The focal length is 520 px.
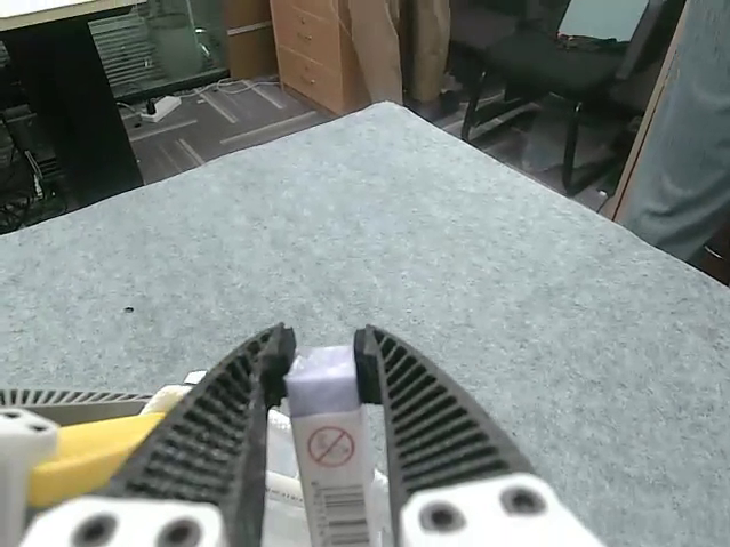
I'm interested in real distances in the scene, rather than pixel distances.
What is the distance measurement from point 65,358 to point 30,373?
26 millimetres

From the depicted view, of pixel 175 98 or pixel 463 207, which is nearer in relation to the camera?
pixel 463 207

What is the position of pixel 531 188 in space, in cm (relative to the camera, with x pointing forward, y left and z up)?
(55.6, -17.7, 9.0)

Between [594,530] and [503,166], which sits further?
[503,166]

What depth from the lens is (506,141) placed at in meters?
1.754

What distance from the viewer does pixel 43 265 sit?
49.1 centimetres

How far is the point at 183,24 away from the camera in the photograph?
6.352ft

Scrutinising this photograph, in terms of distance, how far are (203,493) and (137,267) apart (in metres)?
0.445

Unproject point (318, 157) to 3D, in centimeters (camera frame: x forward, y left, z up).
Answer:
(61.5, 5.6, 13.8)

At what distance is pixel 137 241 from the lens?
51.2 cm

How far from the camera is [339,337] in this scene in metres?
0.418

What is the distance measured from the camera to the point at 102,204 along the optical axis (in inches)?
21.93

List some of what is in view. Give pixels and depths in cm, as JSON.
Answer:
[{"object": "small white stationery stick", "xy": [329, 445], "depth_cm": 12.4}]

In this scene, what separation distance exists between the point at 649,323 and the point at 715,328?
5.0 cm

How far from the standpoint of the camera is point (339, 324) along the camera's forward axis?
42.8 centimetres

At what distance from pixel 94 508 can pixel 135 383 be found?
35.0 cm

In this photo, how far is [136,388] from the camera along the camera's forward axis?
1.275 ft
